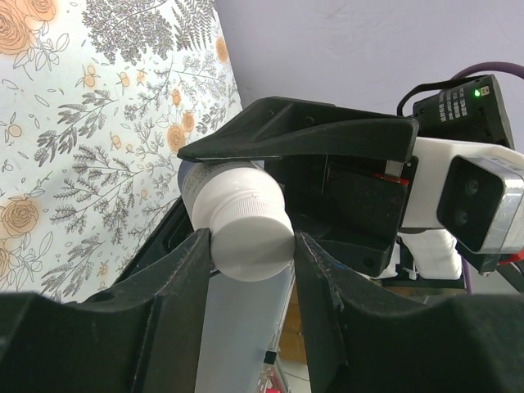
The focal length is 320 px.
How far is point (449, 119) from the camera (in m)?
0.221
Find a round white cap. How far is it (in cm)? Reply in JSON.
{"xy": [251, 232], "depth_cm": 13.7}
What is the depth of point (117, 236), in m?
0.332
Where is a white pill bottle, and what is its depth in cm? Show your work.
Location: (232, 198)
Edge pixels: (223, 164), (257, 280)
Apparent span = √((257 − 223)² + (280 − 164)²) = 121 px
Real span ≈ 6.0 cm
Distance from the camera = focal length × real span ÷ apparent span = 320 × 6.0 ÷ 121 = 15.9 cm
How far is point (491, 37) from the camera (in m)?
0.482
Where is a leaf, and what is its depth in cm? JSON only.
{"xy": [46, 243], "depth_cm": 26.1}
